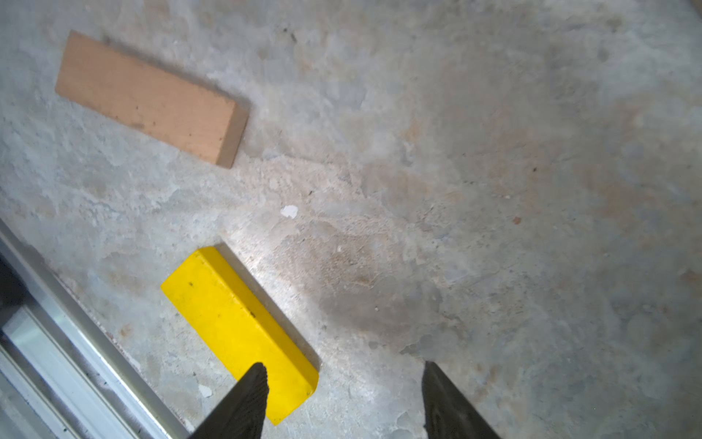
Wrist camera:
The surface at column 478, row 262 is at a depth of 12.9cm.
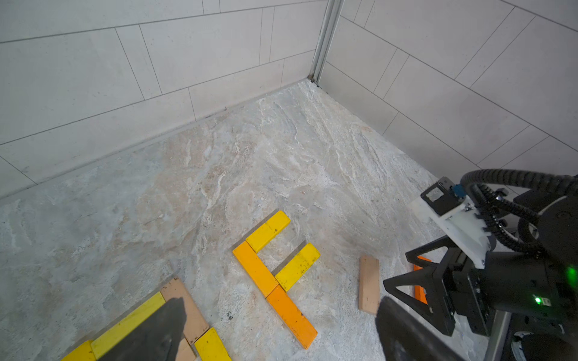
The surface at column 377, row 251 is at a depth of 39.9cm.
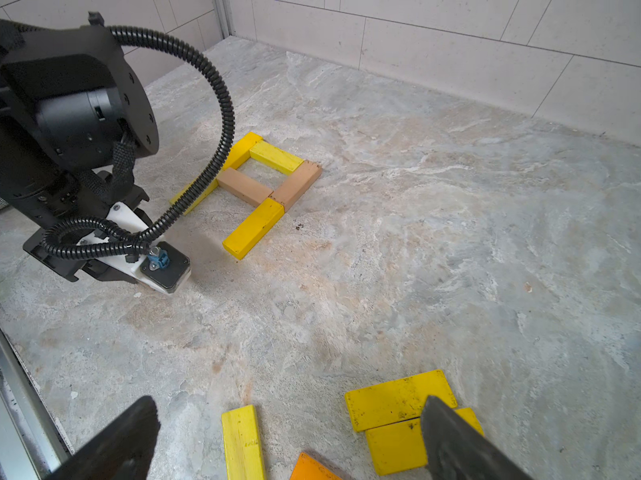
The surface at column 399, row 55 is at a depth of 55.3cm.
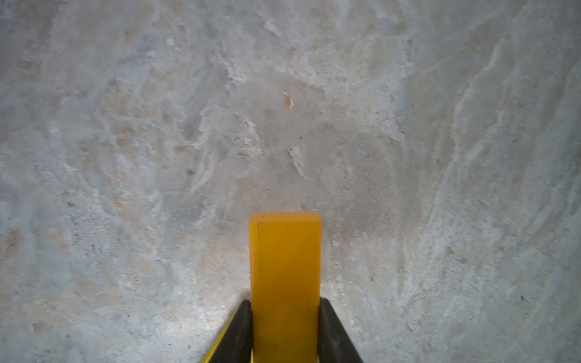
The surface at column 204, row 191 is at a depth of 15.3cm.
